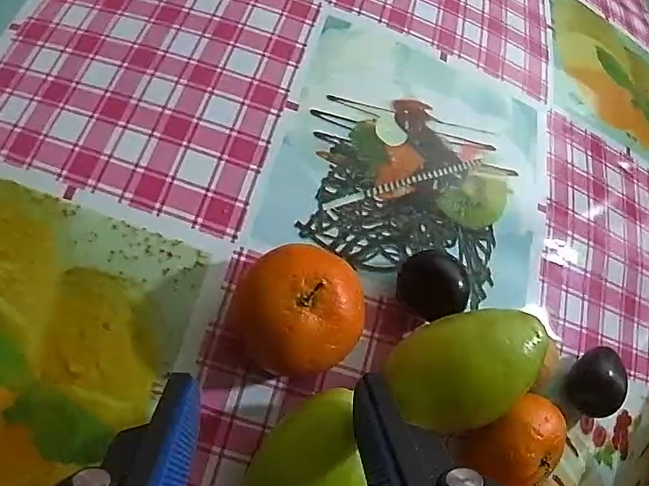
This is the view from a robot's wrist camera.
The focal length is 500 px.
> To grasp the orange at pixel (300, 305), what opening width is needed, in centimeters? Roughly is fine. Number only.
4
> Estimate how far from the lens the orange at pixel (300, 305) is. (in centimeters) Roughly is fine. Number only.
14
